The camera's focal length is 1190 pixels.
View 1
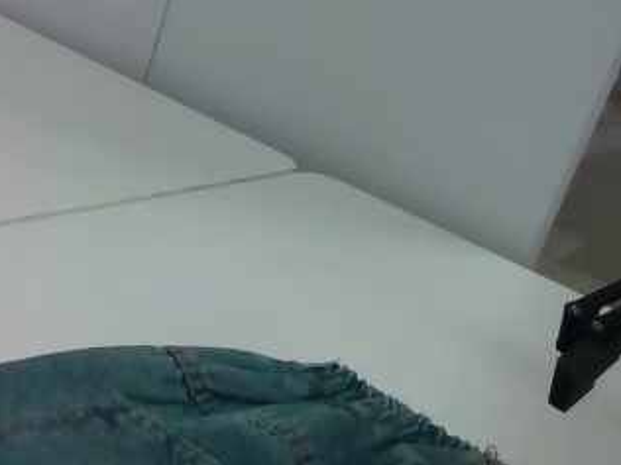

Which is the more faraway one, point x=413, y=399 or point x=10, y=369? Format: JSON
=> {"value": "point x=413, y=399"}
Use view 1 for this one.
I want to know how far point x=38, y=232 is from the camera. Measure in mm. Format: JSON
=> {"value_mm": 672}
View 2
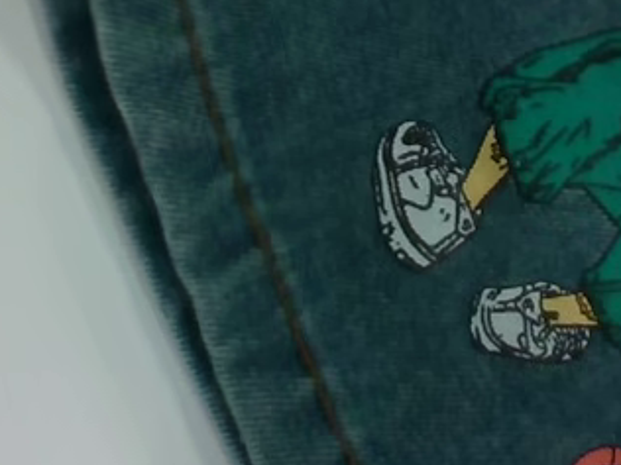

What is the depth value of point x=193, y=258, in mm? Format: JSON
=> {"value_mm": 204}
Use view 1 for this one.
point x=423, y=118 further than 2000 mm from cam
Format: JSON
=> {"value": false}
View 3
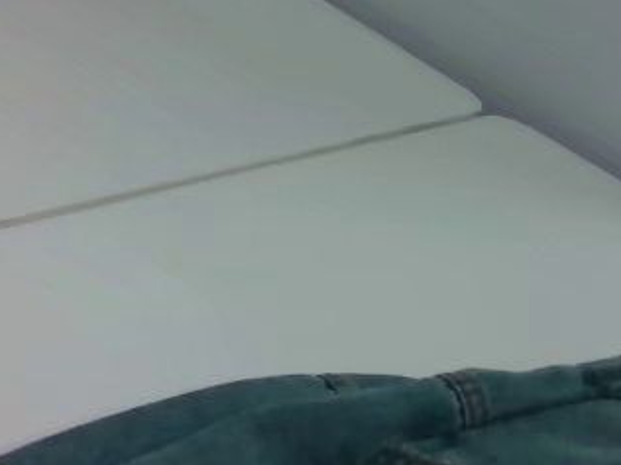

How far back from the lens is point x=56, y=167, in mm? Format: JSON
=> {"value_mm": 541}
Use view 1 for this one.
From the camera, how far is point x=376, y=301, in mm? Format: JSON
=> {"value_mm": 749}
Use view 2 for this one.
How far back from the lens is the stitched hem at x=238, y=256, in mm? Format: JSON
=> {"value_mm": 206}
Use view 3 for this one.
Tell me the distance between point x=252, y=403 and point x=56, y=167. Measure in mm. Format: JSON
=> {"value_mm": 176}
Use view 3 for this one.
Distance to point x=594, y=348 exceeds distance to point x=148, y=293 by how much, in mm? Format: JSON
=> {"value_mm": 103}
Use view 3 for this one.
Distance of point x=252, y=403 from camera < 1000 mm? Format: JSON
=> {"value": true}
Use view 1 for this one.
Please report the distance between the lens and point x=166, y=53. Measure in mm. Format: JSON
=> {"value_mm": 1057}
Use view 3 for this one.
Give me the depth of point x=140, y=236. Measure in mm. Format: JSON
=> {"value_mm": 517}
